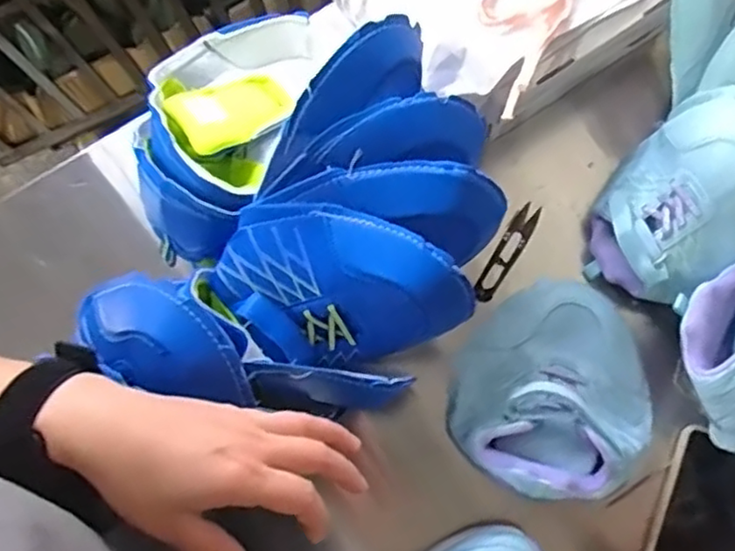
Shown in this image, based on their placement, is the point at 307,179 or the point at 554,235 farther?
the point at 554,235

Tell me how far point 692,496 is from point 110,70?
1.17 m

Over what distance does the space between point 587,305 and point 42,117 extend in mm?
1130

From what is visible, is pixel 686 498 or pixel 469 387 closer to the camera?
pixel 469 387

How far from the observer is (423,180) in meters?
0.46

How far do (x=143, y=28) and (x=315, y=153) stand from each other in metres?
0.91

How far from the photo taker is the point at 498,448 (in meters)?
0.52

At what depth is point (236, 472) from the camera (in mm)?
338

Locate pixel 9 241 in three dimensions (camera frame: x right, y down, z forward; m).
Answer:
(-0.339, -0.032, 0.652)

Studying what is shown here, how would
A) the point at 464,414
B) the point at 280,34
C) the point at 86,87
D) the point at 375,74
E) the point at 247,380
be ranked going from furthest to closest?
1. the point at 86,87
2. the point at 280,34
3. the point at 464,414
4. the point at 375,74
5. the point at 247,380

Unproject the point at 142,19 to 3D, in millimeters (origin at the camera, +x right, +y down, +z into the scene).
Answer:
(-401, -458, 1209)

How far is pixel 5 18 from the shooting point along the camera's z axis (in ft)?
3.63

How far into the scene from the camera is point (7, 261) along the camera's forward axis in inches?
25.85

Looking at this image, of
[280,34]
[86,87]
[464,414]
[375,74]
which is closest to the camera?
[375,74]

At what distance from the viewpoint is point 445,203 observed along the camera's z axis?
45.7cm

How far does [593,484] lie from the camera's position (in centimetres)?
50.3

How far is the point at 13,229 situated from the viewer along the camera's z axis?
653mm

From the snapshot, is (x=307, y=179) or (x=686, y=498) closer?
(x=307, y=179)

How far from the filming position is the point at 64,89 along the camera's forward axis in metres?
1.27

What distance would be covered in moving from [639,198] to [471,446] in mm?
252

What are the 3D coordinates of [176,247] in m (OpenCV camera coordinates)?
(-0.163, -0.024, 0.577)

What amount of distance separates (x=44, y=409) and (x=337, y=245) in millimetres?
210

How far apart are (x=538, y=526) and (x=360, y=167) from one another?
392 millimetres
